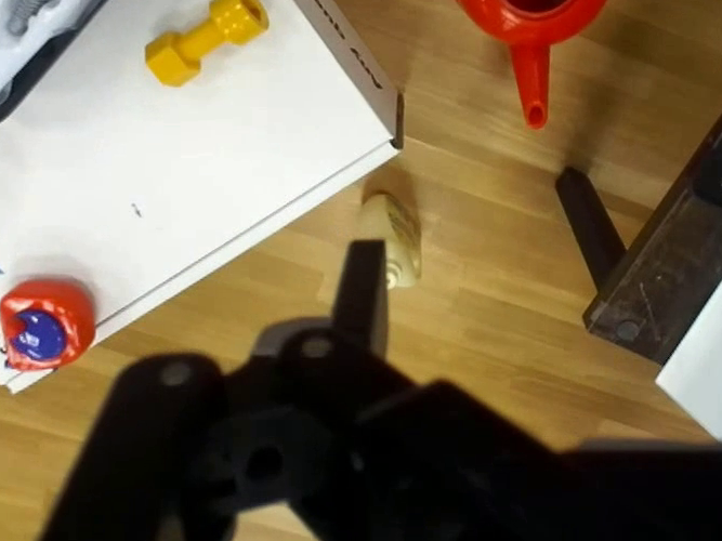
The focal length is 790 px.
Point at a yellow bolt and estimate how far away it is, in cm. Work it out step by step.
Pixel: (238, 21)
Edges: (154, 73), (259, 1)
Size in pixels = √((259 - 154)² + (73 - 1)²) = 127 px
True size ≈ 7.1 cm
Depth = focal length × true size / size in pixels = 790 × 7.1 / 127 = 44.2 cm
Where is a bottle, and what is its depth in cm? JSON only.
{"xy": [388, 221], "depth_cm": 57.3}
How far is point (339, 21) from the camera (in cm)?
53.6
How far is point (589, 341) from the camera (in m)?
0.679
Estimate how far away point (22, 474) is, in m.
0.718
